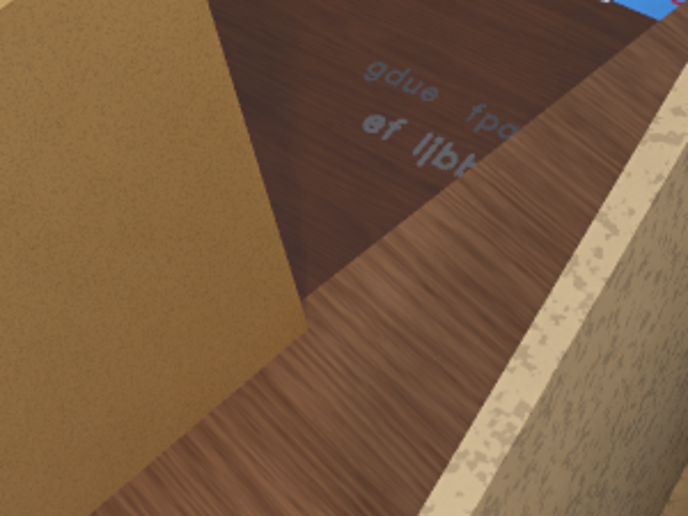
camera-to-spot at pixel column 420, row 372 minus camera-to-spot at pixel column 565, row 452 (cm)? ~21.9cm
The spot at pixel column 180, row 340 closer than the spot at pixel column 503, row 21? Yes
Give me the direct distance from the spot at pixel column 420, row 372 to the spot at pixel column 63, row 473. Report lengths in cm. ~13.6cm
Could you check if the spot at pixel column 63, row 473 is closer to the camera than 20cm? No
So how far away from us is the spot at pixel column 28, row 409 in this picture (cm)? ~46.4cm
